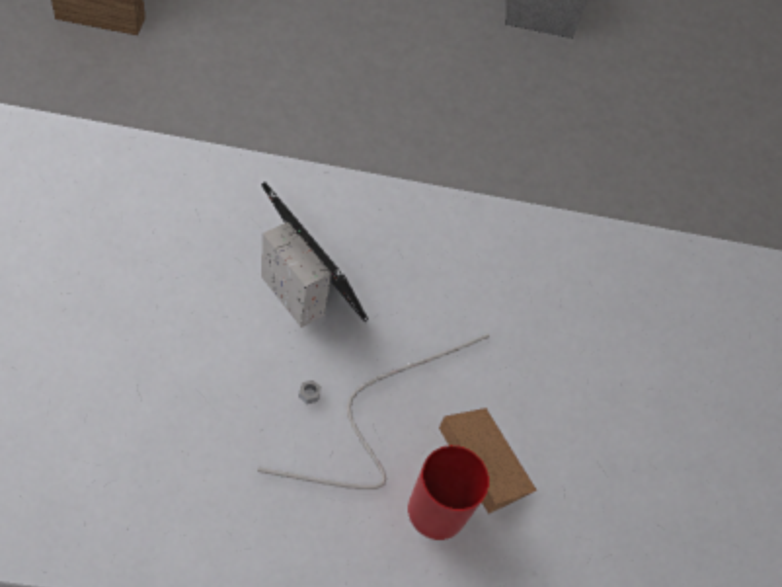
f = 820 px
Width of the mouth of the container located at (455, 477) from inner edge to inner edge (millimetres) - 74 mm
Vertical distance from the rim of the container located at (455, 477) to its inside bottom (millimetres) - 100 mm
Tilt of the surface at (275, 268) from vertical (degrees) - 1°
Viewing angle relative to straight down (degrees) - 36°
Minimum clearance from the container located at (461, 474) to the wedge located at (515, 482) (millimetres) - 18 mm
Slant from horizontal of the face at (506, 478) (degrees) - 25°
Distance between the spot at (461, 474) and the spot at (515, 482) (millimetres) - 84 mm
